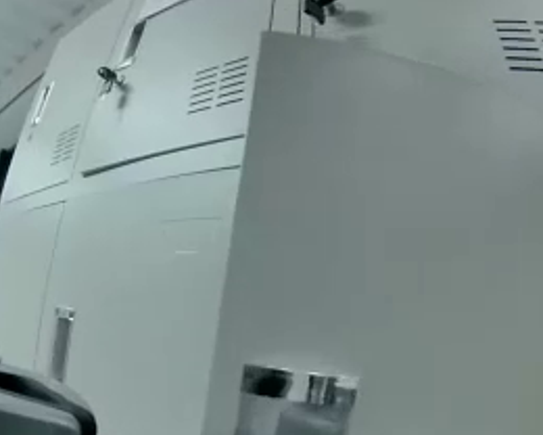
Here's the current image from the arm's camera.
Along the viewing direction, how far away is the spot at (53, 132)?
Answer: About 454 mm.
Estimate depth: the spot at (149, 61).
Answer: About 387 mm.
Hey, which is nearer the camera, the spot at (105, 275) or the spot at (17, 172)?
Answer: The spot at (105, 275).
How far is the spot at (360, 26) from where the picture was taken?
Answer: About 270 mm.
